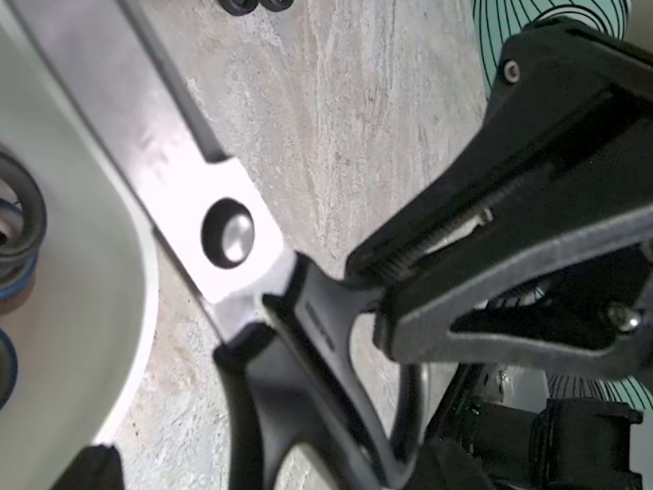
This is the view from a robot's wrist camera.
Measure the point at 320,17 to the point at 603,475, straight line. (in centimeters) 39.9cm
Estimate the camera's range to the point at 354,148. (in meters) 0.390m
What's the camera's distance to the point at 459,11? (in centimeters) 57.5cm
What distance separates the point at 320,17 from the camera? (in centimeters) 35.2cm
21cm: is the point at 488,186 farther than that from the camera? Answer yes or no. No
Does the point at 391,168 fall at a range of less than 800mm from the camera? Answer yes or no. Yes
